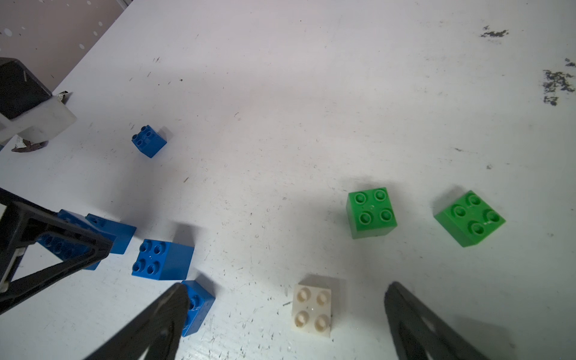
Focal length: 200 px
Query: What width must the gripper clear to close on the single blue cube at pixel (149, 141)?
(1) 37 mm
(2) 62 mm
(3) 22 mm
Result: (1) 37 mm
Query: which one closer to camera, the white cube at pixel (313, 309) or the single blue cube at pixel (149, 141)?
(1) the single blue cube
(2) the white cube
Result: (2) the white cube
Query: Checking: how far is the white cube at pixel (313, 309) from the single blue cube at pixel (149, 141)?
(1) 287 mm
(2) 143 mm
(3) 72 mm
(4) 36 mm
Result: (1) 287 mm
